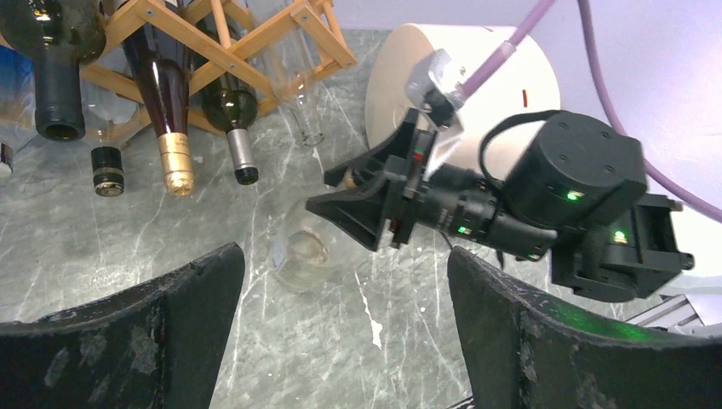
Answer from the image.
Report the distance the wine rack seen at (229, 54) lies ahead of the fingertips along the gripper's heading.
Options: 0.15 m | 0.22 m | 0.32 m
0.32 m
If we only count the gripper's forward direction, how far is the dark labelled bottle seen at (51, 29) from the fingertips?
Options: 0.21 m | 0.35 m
0.21 m
